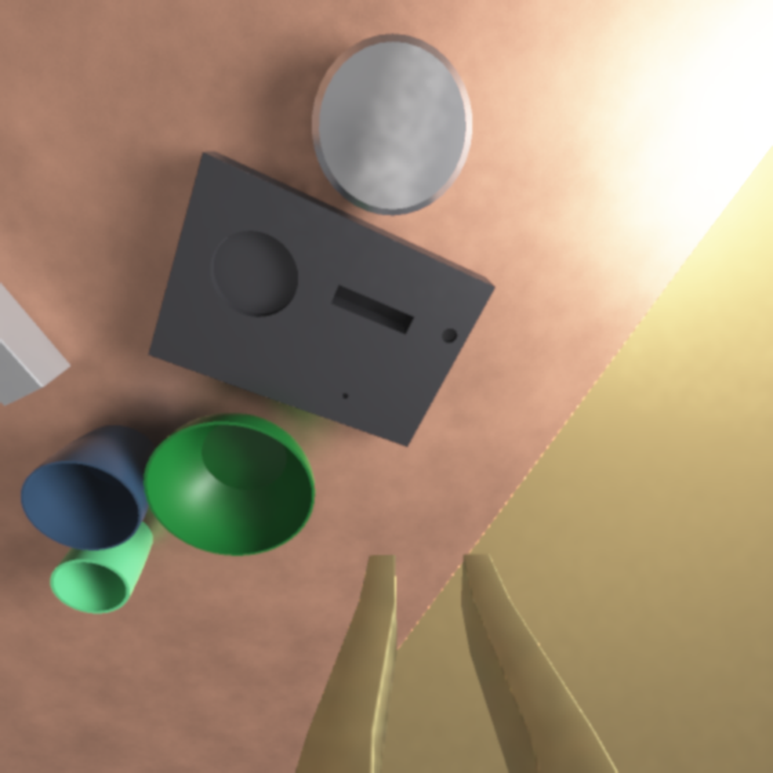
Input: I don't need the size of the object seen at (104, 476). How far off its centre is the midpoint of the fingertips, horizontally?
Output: 0.22 meters.
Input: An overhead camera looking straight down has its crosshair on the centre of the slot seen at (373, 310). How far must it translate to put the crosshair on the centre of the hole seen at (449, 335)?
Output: 0.05 meters.
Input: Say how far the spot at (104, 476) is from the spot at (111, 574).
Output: 0.09 meters.
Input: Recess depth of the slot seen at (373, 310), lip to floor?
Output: 0.02 meters.
